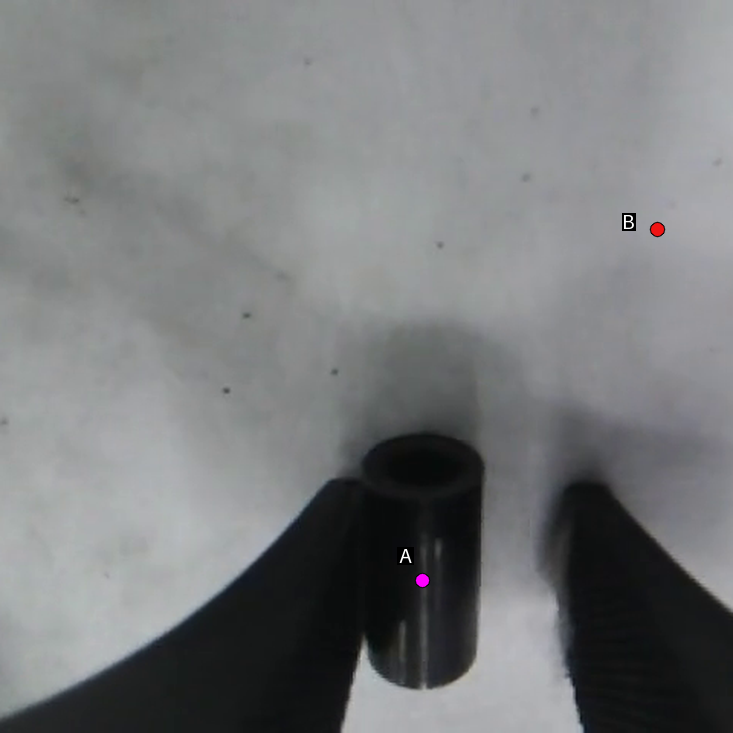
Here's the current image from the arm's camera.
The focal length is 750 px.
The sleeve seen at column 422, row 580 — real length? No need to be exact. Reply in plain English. The longest visible dimension of the sleeve seen at column 422, row 580 is 3 centimetres.
